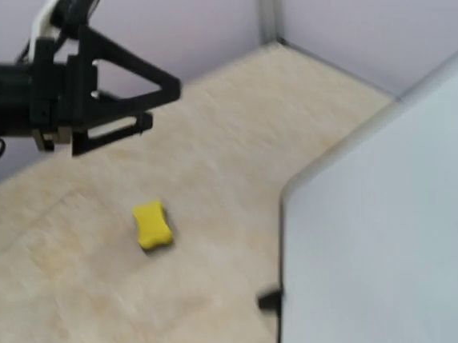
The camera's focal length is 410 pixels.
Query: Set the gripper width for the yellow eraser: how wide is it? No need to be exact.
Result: 33 millimetres
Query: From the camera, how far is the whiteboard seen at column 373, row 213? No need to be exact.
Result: 338 millimetres
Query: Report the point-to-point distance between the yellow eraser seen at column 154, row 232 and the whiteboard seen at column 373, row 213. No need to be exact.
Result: 247 millimetres
